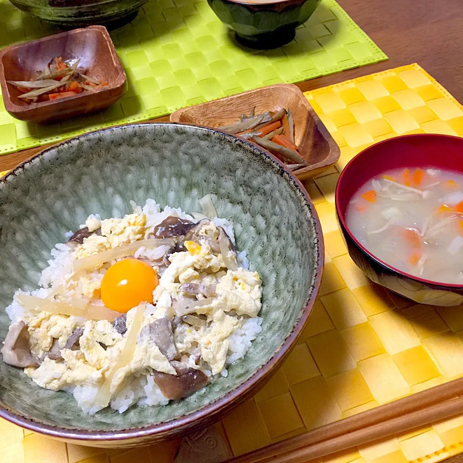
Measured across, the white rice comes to 13.5 cm.
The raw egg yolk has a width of 3.4 cm.
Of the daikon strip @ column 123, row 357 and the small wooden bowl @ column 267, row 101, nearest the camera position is the daikon strip.
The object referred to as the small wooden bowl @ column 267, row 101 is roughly 12.9 cm long.
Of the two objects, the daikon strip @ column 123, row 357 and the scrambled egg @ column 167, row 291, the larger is the scrambled egg.
